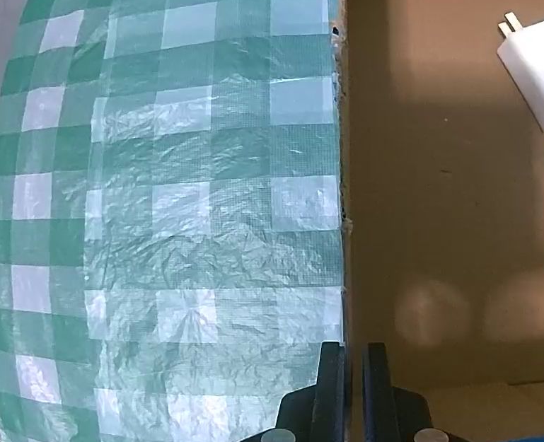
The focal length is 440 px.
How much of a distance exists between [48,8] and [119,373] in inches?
10.57

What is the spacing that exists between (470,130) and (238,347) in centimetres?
18.0

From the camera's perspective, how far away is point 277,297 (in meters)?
0.234

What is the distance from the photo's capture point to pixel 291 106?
0.243 meters

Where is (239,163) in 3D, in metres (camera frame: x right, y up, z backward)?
(-0.019, 0.032, -0.244)

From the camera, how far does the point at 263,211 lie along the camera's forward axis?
24.0 cm

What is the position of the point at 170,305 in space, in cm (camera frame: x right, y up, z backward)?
(-5.9, -4.8, -24.2)

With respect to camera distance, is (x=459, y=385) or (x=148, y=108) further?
(x=148, y=108)

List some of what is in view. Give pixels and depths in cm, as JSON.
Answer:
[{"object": "green-and-white checked plastic tablecloth", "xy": [181, 162], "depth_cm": 24.9}]

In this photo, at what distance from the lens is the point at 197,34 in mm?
256

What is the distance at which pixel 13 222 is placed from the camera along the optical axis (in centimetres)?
26.2

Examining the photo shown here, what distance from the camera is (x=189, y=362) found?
23.7 cm

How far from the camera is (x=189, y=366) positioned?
237mm

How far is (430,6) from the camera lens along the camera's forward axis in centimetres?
23.6

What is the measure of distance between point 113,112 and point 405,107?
178mm

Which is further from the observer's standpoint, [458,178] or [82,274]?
[82,274]

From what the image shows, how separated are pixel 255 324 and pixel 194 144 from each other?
0.355 feet

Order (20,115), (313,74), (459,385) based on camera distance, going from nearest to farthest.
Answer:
(459,385) → (313,74) → (20,115)
